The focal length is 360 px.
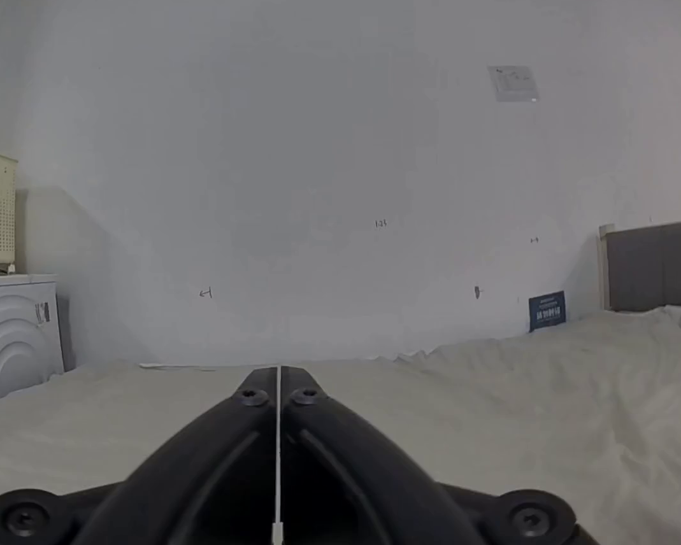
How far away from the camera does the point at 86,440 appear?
54.8 centimetres

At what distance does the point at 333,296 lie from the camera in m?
1.266

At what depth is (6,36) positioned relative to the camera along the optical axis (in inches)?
43.91

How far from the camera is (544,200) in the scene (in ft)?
4.263

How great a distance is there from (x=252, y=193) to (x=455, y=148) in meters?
0.774

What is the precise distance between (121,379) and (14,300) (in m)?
0.449

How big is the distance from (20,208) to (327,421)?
182.5cm

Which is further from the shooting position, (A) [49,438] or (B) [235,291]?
(B) [235,291]

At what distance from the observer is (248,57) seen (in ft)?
3.996

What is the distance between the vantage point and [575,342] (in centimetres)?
99.0

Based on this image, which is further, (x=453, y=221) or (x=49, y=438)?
(x=453, y=221)

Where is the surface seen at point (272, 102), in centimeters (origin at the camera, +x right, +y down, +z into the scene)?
(-23.9, -63.3, 123.1)

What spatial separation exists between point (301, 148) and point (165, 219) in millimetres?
572

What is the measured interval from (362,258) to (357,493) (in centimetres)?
121.0

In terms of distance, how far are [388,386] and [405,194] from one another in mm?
677

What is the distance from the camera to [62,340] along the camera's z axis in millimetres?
1218

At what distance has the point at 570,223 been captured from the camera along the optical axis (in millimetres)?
1308

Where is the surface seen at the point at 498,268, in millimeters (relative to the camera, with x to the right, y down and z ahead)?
(590, 1, 1296)

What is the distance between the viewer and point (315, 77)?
4.054 feet

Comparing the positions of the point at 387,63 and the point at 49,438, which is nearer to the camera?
the point at 49,438

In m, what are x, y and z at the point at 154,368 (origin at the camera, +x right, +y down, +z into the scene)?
(-0.597, 0.342, 1.079)
